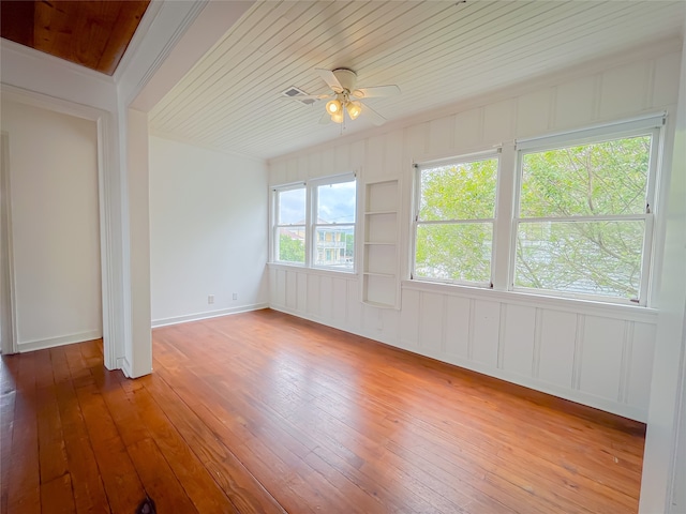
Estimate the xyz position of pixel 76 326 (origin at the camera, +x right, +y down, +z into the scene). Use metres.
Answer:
(-3.27, 0.85, 3.51)

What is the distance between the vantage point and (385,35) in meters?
1.98

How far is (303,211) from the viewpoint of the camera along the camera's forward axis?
4812mm

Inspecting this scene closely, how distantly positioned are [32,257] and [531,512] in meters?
4.91

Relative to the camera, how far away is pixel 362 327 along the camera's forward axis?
3953 millimetres

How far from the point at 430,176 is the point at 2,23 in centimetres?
362

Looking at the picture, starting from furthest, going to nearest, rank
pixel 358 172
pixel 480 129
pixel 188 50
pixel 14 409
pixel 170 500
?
pixel 358 172 → pixel 480 129 → pixel 14 409 → pixel 188 50 → pixel 170 500

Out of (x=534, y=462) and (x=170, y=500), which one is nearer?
(x=170, y=500)

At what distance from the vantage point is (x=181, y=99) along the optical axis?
297cm

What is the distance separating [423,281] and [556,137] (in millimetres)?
1820

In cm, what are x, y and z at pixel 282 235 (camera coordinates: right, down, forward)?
(-112, -41, 527)

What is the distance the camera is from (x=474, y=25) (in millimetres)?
1870

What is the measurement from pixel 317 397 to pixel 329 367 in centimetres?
56

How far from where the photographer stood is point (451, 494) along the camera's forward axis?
4.95 feet

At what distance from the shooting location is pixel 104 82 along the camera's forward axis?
100 inches

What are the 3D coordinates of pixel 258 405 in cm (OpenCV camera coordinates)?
(-67, 118, 227)

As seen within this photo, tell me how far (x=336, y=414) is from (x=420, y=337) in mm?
1548

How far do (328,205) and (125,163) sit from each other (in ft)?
8.45

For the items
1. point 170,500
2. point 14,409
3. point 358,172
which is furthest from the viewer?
point 358,172

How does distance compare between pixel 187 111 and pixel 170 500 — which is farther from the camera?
pixel 187 111

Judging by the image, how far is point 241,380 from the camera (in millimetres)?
2646

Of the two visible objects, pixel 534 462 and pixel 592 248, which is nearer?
pixel 534 462

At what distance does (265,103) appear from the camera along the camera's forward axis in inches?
118
